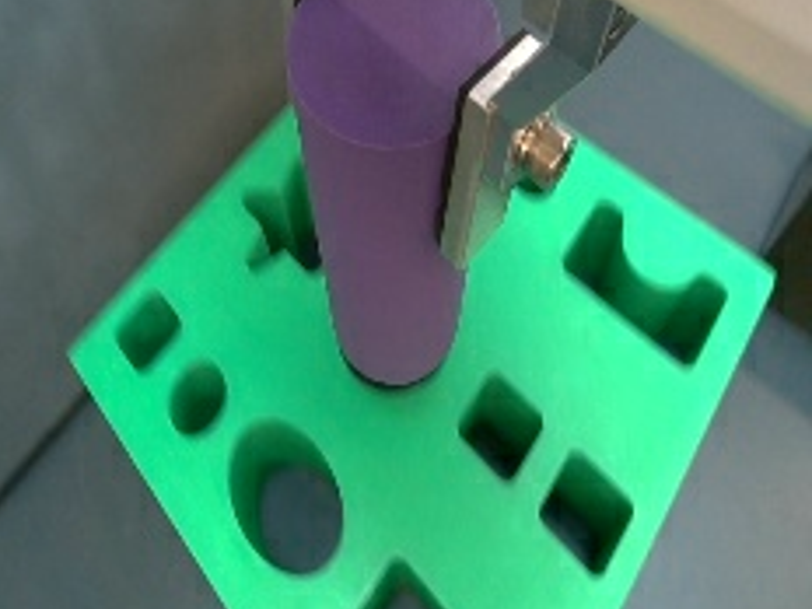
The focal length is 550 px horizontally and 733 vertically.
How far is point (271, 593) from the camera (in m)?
0.203
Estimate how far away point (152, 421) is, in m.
0.237
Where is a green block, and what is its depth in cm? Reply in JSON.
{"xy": [519, 491], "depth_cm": 20.7}
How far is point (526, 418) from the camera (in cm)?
22.8
